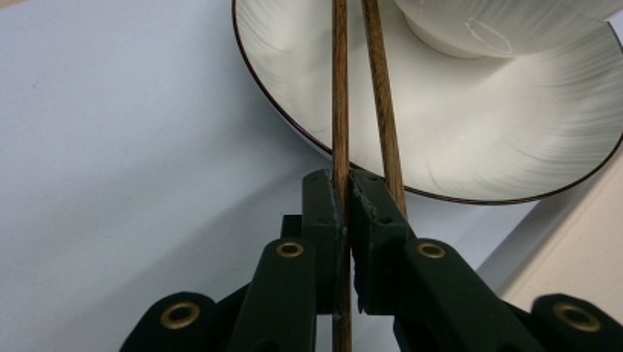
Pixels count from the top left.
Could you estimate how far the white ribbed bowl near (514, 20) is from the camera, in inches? 4.7 in
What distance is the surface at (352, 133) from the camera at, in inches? 5.8 in
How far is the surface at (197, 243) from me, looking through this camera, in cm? 12.6 cm
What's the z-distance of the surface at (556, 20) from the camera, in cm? 11.6 cm
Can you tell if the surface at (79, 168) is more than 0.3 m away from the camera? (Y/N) N
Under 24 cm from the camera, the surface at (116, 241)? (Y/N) Y
